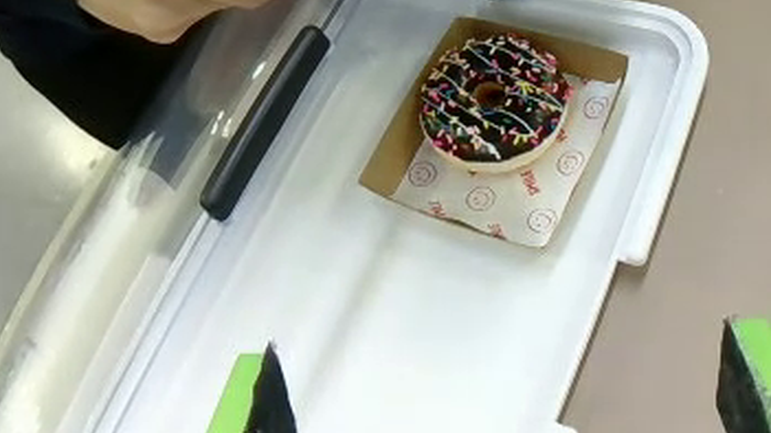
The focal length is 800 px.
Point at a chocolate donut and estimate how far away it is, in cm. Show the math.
Pixel: (497, 93)
Edge pixels: (430, 70), (556, 133)
Span in pixels = sqrt((556 - 430)**2 + (133 - 70)**2) = 141 px
Physical span ~ 9.4 cm
Distance = focal length * physical span / span in pixels = 800 * 9.4 / 141 = 53.3 cm
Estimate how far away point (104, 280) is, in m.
0.33
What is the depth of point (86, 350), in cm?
31.4
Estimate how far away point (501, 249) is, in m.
0.48
